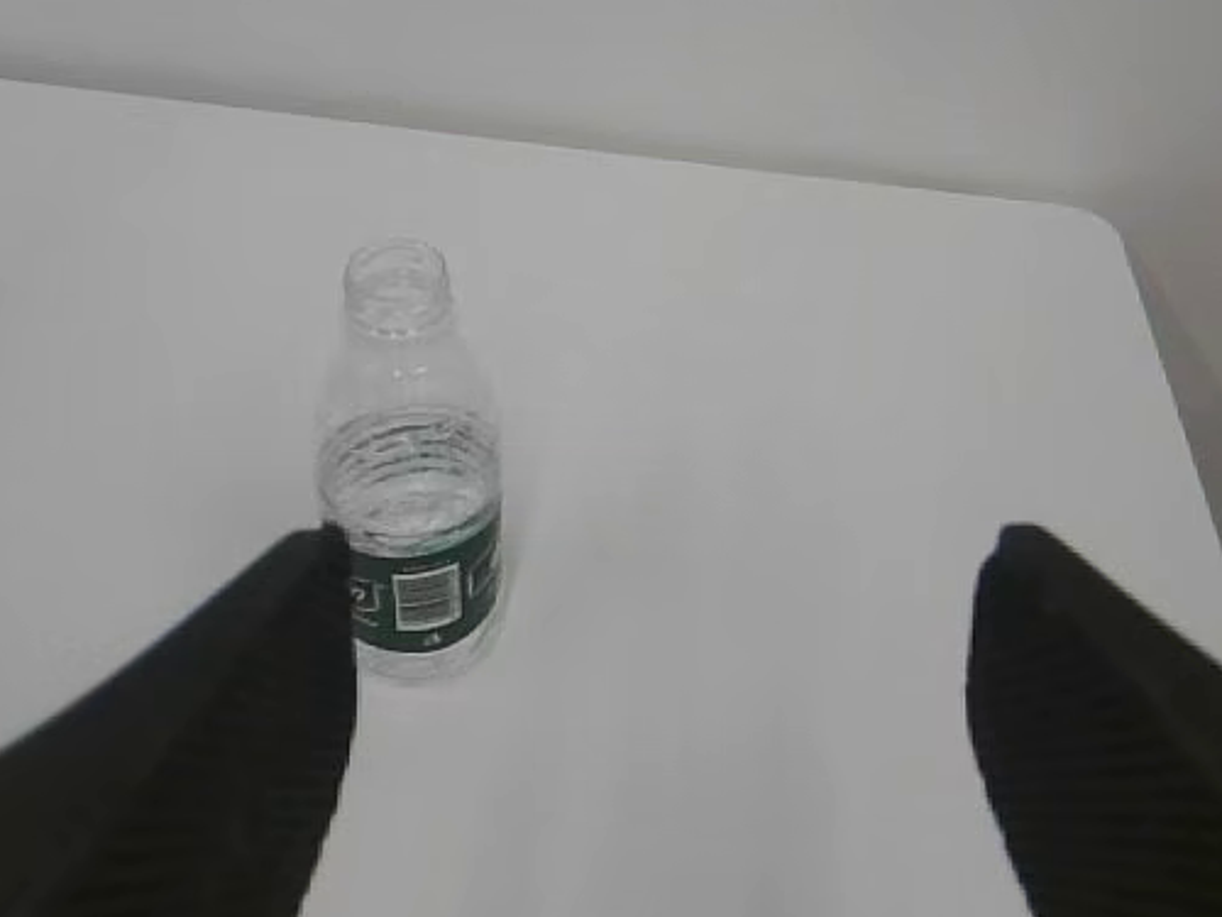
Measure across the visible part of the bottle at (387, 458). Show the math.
True size: about 5.8 cm
Edges: (315, 463), (500, 452)
Size in pixels = sqrt((500 - 315)^2 + (463 - 452)^2) = 185 px
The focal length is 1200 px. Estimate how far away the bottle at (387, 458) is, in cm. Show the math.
Depth = focal length * true size / size in pixels = 1200 * 5.8 / 185 = 37.6 cm
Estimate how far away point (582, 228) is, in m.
0.645
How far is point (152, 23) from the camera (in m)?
0.704
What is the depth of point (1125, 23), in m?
0.633
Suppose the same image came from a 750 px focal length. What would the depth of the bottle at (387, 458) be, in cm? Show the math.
Depth = focal length * true size / size in pixels = 750 * 5.8 / 185 = 23.5 cm
